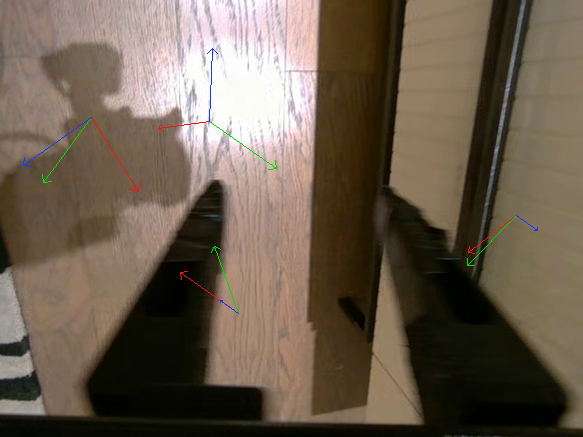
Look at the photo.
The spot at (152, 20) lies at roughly 45.9 centimeters from the camera.
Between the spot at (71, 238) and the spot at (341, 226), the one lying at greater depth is the spot at (341, 226).
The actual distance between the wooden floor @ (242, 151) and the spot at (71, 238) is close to 24.5 centimeters.
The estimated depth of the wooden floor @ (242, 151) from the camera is 53.1 centimeters.
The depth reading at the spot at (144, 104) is 47.7 centimeters.
